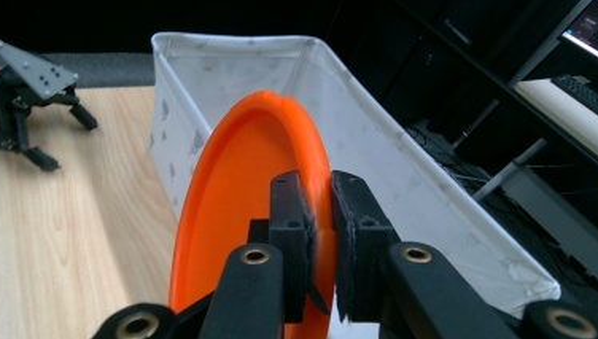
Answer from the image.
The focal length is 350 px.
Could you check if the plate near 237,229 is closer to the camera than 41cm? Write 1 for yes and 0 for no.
1
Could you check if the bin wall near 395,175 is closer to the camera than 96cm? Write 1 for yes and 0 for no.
1
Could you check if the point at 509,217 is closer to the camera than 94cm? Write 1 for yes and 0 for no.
0
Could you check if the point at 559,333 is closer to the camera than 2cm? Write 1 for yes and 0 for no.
0
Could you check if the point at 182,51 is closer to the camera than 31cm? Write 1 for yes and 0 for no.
0
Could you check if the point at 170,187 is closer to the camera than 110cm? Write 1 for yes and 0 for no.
1
